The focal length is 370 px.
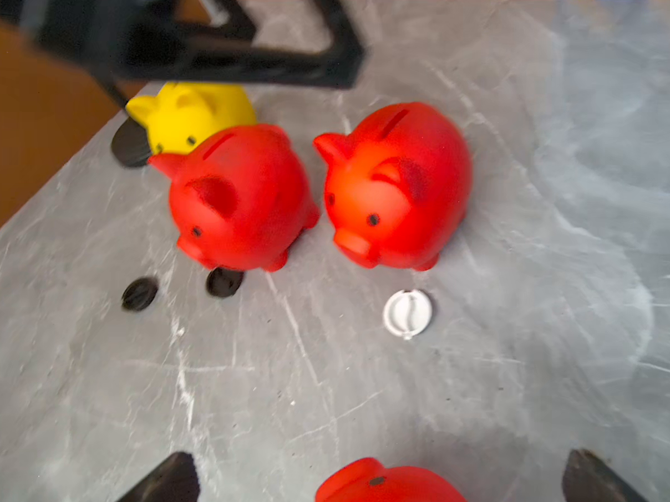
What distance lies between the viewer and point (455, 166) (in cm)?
24.6

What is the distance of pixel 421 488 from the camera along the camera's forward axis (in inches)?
6.03

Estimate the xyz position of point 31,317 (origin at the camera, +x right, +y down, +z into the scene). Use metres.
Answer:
(-0.324, 0.068, 0.449)

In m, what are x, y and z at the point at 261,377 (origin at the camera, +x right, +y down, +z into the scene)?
(-0.056, 0.094, 0.303)

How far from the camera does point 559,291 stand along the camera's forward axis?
0.814 ft

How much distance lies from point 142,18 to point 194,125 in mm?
307

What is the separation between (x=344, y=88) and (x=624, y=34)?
0.395 metres

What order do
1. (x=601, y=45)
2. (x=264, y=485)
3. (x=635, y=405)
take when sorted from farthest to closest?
(x=601, y=45) > (x=264, y=485) > (x=635, y=405)

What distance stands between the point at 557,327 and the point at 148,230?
428 mm

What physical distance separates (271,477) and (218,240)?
0.162m

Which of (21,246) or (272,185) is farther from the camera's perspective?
(21,246)

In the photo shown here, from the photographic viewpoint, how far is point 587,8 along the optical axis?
388 mm

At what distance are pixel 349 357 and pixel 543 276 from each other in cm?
15.6

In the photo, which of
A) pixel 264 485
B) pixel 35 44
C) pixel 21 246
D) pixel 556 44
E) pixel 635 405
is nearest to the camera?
pixel 35 44

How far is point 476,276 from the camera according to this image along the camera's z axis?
0.278m

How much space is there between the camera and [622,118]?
30.0 centimetres

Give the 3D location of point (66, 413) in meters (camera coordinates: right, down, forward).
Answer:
(-0.233, 0.135, 0.359)

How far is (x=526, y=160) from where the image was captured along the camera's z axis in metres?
0.316

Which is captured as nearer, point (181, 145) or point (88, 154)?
point (181, 145)

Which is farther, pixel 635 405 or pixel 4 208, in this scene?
pixel 4 208

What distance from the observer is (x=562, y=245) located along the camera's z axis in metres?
0.264

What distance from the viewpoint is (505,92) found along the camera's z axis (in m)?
0.367

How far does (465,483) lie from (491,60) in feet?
1.271
